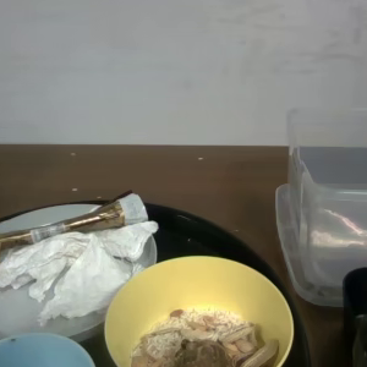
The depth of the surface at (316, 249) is 31.2 centimetres.
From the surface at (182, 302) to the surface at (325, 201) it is 13.2 centimetres.
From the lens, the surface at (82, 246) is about 35.2 centimetres away.
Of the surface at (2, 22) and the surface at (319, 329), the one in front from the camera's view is the surface at (319, 329).
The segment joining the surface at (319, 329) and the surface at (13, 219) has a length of 31.1 centimetres.
